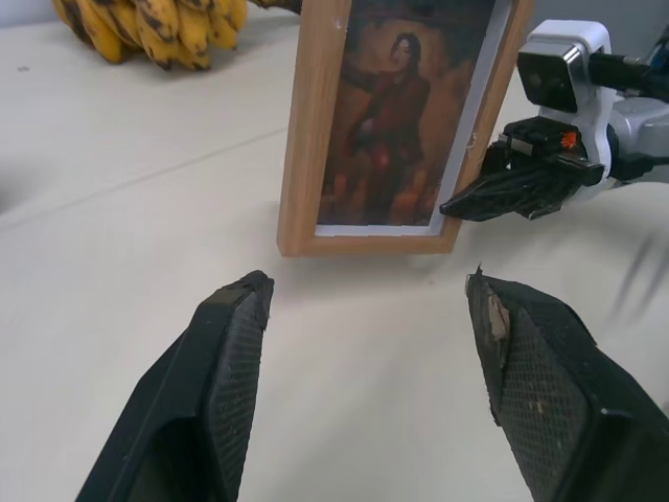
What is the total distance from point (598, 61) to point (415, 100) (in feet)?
0.352

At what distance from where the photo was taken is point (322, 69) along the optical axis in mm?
191

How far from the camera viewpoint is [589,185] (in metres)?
0.252

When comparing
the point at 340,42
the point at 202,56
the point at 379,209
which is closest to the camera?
the point at 340,42

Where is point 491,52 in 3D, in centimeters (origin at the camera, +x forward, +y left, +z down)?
(21.6, -8.4, -10.7)

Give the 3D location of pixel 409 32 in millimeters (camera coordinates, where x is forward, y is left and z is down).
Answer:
(198, -37, -108)

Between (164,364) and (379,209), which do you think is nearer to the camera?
(164,364)

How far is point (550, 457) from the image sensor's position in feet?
0.217

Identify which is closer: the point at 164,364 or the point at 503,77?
the point at 164,364

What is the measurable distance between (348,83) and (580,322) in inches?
6.56

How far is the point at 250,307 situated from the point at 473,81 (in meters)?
0.198

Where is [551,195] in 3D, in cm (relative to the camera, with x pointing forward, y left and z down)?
(25.7, -13.8, -3.7)

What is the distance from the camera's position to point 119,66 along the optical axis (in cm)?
46.8

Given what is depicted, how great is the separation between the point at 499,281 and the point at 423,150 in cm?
16.3

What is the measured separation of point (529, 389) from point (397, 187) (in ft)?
0.618

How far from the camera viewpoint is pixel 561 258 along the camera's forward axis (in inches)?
12.87

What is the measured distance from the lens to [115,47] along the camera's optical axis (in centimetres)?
46.9

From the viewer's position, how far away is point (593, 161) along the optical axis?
252 mm

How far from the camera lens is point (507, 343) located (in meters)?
0.080

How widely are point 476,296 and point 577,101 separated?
0.207 m

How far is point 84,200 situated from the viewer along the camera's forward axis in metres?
0.312

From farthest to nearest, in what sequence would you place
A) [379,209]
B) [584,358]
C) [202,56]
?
[202,56] > [379,209] > [584,358]

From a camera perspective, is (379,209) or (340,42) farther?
(379,209)
